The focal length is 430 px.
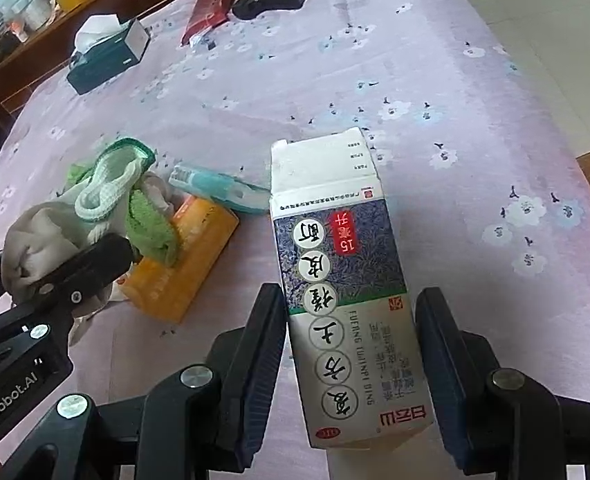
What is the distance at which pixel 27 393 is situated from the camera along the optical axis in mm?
110

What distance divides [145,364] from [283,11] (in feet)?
1.56

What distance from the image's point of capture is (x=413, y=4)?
0.41m

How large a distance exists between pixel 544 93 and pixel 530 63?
0.559ft

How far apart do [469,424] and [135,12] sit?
1.11 metres

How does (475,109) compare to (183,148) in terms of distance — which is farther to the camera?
(183,148)

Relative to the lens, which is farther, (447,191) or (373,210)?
(447,191)

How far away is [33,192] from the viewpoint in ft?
1.85

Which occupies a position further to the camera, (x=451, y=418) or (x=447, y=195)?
(x=447, y=195)

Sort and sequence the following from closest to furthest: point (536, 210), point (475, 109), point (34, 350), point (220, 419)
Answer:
point (220, 419) → point (34, 350) → point (536, 210) → point (475, 109)

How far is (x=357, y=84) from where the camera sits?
379 mm

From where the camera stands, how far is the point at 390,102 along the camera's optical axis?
34.9 cm

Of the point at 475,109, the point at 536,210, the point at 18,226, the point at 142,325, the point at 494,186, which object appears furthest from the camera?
the point at 142,325

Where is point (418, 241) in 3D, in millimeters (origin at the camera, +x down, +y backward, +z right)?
(2, -270, 80)

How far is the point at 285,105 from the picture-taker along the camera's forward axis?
0.41 meters

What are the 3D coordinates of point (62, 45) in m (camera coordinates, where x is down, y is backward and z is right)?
(-0.501, -0.953, -0.659)

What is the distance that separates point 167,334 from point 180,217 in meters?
0.10

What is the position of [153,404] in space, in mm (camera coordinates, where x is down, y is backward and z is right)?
(32, -74, -27)

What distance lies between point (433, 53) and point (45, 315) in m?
0.37

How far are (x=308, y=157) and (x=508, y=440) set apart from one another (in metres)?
0.10

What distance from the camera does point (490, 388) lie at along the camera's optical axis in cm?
7.3

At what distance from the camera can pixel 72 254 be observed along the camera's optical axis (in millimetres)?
160

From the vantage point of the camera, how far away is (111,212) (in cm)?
17.2
